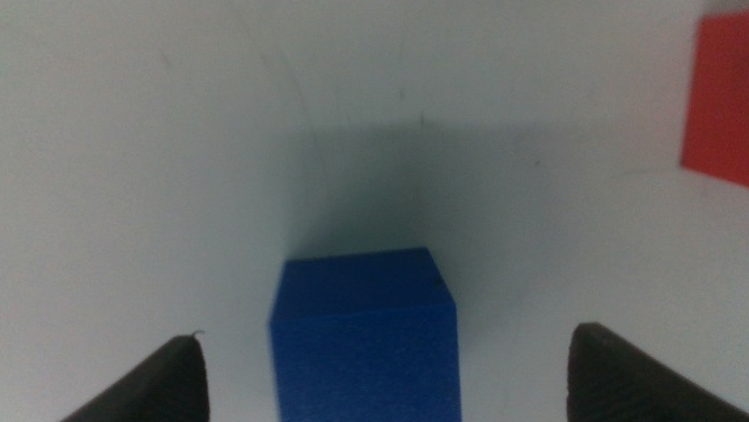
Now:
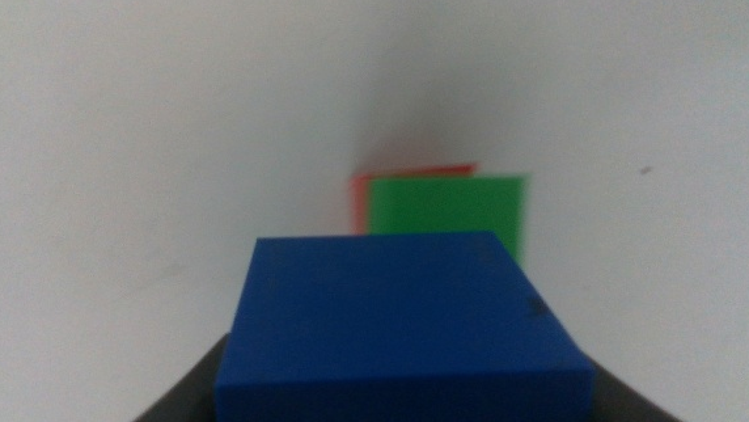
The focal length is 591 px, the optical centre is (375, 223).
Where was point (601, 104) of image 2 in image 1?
out of view
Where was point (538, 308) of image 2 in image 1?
on the gripper
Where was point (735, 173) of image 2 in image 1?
out of view
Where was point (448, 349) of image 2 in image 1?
on the gripper
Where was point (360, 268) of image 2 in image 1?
moved
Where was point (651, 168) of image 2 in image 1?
out of view
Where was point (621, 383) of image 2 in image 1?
on the gripper
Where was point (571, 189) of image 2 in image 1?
out of view
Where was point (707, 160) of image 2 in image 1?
out of view
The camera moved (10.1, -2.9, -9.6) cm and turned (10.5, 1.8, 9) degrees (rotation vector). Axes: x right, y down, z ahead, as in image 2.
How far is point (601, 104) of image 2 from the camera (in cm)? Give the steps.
In image 1: out of view, so can't triangulate
Depth by eye: about 29.3 cm
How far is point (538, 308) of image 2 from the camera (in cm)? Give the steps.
In image 1: it moves with the camera, so can't triangulate
Depth by eye: about 11.6 cm
